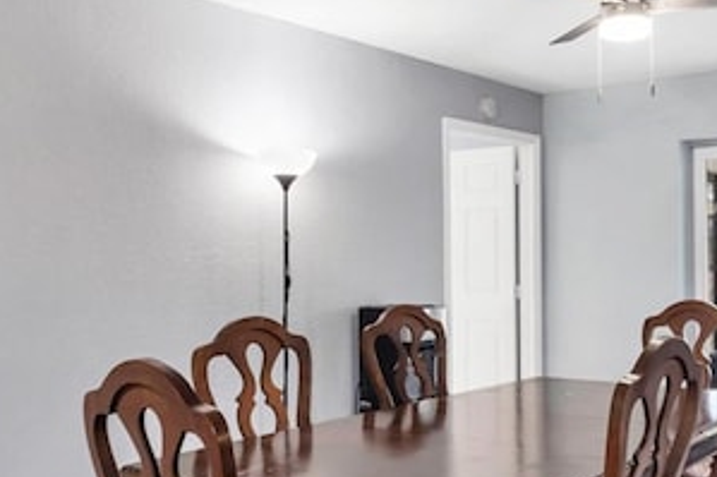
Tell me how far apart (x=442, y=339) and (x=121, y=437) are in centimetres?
134

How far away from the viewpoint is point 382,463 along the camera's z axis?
2.19 metres

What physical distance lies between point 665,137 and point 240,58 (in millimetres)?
2769

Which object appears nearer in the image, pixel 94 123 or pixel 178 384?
pixel 178 384

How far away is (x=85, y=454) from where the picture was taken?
134 inches

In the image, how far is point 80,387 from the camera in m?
3.44

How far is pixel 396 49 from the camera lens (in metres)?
4.67

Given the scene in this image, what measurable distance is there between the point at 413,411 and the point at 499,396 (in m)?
0.40

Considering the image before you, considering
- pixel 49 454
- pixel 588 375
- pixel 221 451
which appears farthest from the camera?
pixel 588 375

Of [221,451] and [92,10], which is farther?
[92,10]

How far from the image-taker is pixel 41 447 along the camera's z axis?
332cm

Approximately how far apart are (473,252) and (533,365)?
0.87m

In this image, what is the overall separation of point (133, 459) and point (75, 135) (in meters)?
1.31

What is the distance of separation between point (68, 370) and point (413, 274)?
200cm

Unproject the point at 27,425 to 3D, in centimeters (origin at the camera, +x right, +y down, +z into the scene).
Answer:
(-119, 69, 328)

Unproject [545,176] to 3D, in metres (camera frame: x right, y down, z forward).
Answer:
(1.31, -0.44, 5.79)

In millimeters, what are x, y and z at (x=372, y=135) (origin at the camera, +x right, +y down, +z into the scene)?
(91, -557, 4616)

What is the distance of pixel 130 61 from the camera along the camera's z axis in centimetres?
364

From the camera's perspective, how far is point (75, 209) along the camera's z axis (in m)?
3.45

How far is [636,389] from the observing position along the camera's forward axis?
1719 millimetres

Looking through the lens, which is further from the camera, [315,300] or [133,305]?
[315,300]

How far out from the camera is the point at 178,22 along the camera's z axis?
3.79 m

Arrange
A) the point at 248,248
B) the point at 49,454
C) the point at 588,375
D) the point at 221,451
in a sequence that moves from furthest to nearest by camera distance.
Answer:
the point at 588,375 > the point at 248,248 > the point at 49,454 > the point at 221,451
